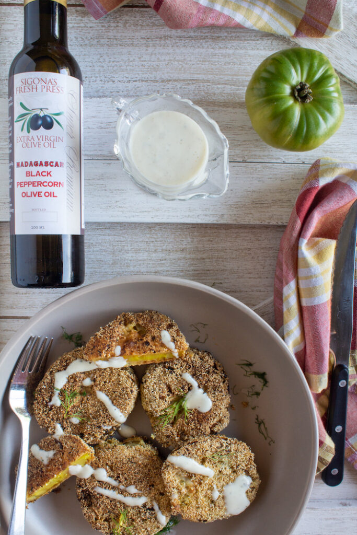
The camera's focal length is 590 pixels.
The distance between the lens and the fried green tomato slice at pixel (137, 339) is 0.482 m.
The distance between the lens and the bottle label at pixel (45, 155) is 0.436 m.
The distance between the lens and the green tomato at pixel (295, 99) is 0.463 m.
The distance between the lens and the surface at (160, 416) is 0.484 m.
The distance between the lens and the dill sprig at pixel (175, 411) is 0.484 m.
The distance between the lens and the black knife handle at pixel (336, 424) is 0.500 m.
